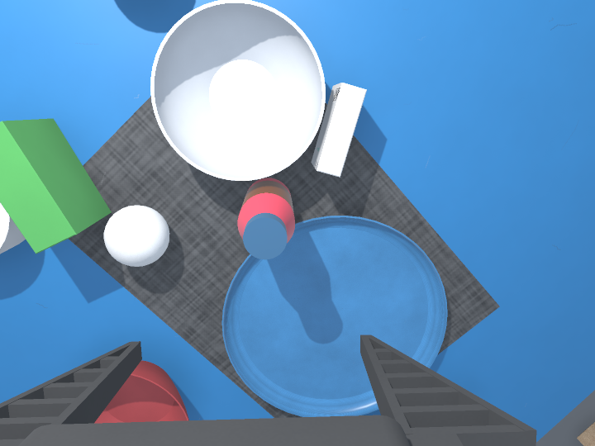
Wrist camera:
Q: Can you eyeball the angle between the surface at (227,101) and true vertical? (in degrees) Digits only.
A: 90
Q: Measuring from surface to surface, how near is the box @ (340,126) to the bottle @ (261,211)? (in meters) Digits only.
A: 0.032
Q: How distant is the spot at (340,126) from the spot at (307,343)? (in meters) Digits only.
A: 0.230
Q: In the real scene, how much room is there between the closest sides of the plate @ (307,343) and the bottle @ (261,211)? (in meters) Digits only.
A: 0.005
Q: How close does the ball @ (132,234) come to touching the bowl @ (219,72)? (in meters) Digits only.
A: 0.062
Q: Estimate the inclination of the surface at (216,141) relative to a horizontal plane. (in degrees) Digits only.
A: 44
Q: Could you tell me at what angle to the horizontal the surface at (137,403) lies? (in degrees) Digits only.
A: 0
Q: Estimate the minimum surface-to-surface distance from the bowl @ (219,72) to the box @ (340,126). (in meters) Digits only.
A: 0.007
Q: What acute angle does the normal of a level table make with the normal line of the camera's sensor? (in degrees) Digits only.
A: 16
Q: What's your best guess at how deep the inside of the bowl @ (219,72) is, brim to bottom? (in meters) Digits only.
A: 0.048
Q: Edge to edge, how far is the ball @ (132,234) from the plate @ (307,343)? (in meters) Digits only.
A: 0.067
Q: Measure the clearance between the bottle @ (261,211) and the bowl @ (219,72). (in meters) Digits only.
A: 0.008
